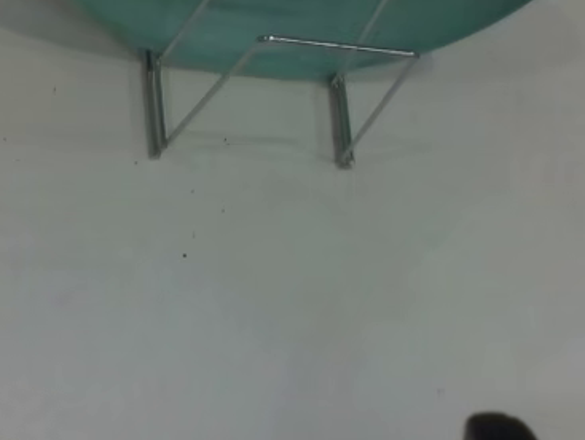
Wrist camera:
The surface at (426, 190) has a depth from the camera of 44.7 centimetres.
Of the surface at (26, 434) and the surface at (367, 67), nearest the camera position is the surface at (26, 434).
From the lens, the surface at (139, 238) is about 39.6 centimetres away.
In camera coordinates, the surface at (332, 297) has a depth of 41.6 centimetres.
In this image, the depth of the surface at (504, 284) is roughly 44.6 centimetres.
